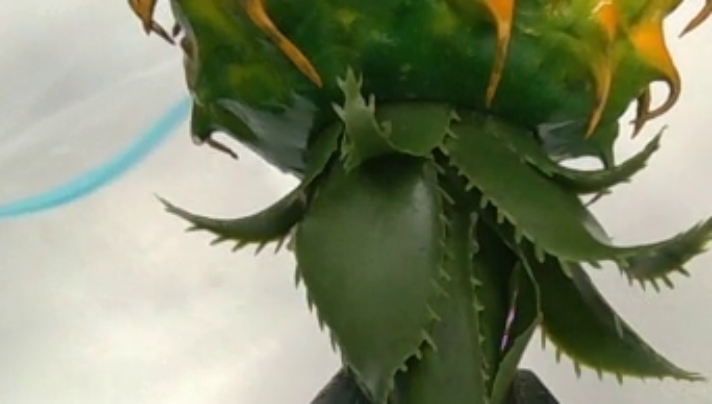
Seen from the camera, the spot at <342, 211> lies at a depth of 13.0 cm.
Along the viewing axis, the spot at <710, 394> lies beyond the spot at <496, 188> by 31.5 cm.
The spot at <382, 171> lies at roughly 13.0 cm from the camera.
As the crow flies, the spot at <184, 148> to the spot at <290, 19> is 34.5 cm.
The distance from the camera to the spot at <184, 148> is 46.6 cm.
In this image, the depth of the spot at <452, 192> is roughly 13.0 cm.
